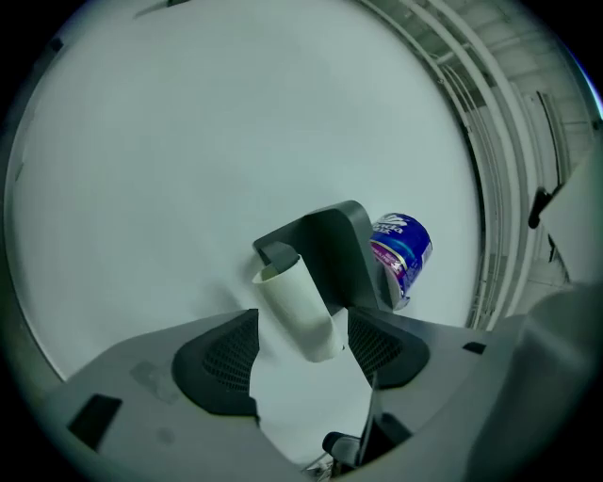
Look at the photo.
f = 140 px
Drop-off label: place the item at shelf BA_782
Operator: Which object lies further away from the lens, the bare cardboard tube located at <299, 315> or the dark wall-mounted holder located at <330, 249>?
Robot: dark wall-mounted holder
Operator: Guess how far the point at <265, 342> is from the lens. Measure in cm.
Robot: 18.0
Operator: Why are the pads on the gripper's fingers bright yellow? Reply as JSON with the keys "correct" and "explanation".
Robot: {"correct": false, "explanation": "The pads on the gripper's fingers aren't bright yellow; they are black or very dark."}
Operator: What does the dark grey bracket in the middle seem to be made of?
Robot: It looks like it is made of smooth plastic.
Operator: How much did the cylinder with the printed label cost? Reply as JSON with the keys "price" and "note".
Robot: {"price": null, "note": "The photo doesn't show what it cost, so I can't tell."}
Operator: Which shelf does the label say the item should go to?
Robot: The label says the item should go to shelf BA_782.
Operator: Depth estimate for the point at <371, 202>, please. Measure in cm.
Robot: 23.6
